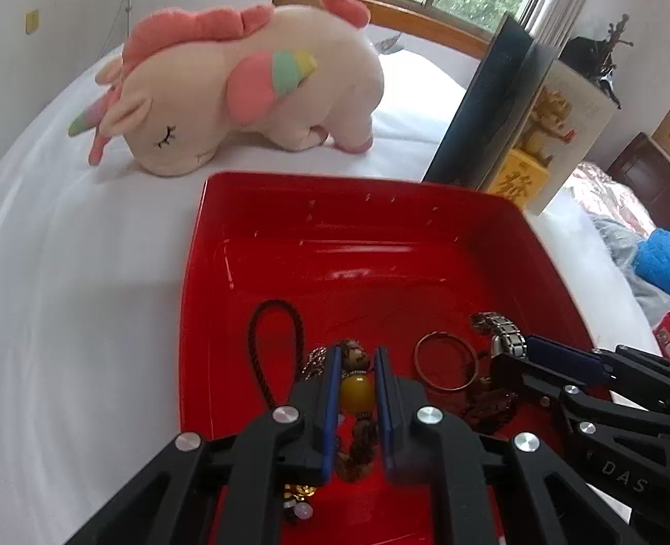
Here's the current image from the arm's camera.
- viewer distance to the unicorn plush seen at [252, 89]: 20.9 centimetres
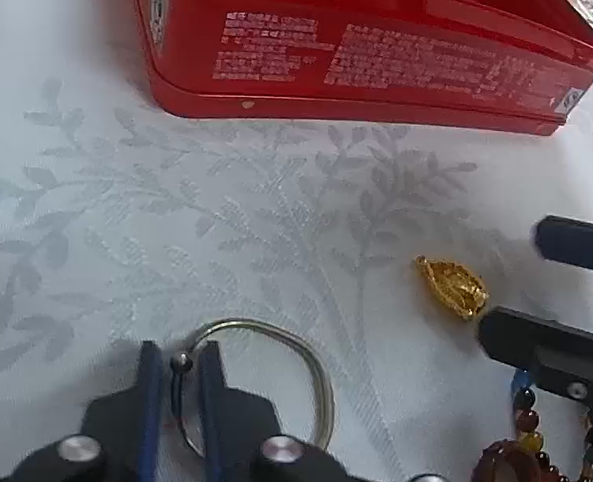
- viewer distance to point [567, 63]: 21.2 centimetres
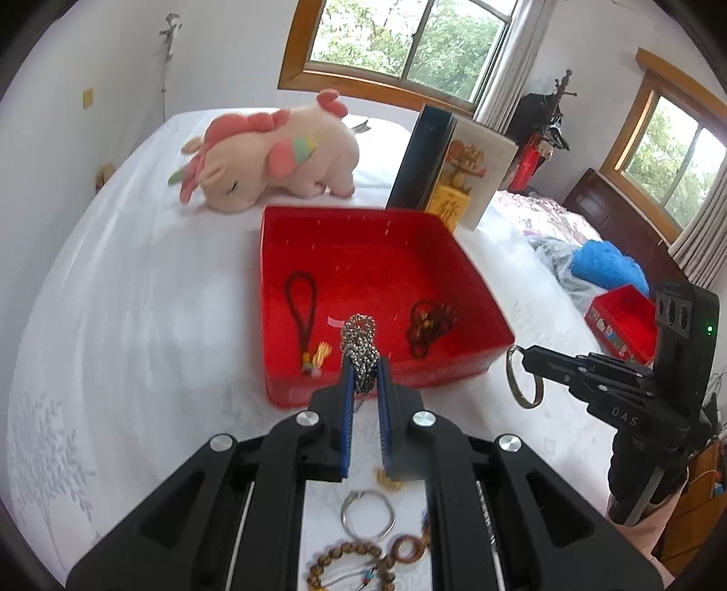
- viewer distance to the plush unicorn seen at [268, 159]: 33.7 centimetres
